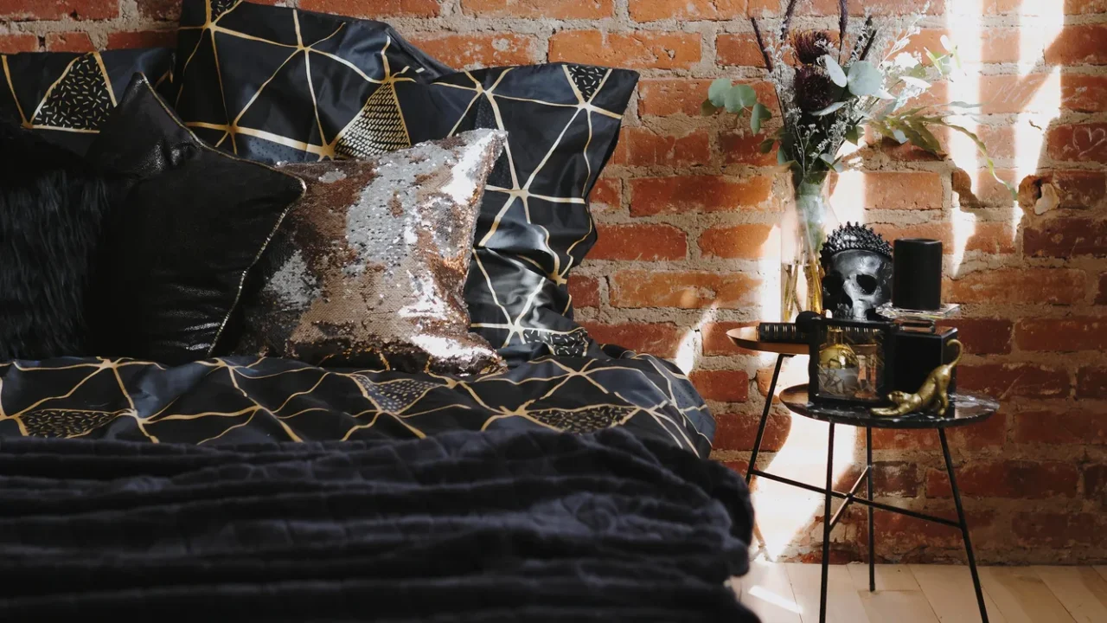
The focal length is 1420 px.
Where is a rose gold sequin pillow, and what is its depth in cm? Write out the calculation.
Position in the image: (376, 263)
Endpoints: (284, 356), (502, 134)
Size in the image = sqrt((502 - 284)**2 + (356 - 134)**2) = 311 px
Real size ~ 42.3 cm
Distance = focal length * real size / size in the image = 1420 * 42.3 / 311 = 193.1 cm
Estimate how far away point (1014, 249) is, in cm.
243.4
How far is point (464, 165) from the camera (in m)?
2.010
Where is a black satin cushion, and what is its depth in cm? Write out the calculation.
Position in the image: (177, 233)
Endpoints: (149, 82), (164, 362)
Size in the image = sqrt((164 - 149)**2 + (362 - 82)**2) = 280 px
Real size ~ 37.3 cm
Distance = focal length * real size / size in the image = 1420 * 37.3 / 280 = 189.2 cm
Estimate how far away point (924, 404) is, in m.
1.995
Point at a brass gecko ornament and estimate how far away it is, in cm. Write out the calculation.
Position in the image: (925, 393)
Endpoints: (881, 417), (963, 351)
Size in the image = sqrt((963 - 881)**2 + (417 - 351)**2) = 105 px
Real size ~ 14.7 cm
Distance = focal length * real size / size in the image = 1420 * 14.7 / 105 = 198.8 cm
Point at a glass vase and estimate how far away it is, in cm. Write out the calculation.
Position in the image: (803, 249)
Endpoints: (794, 319), (810, 182)
Size in the image = sqrt((810 - 794)**2 + (319 - 182)**2) = 138 px
Real size ~ 22.1 cm
Distance = focal length * real size / size in the image = 1420 * 22.1 / 138 = 227.4 cm
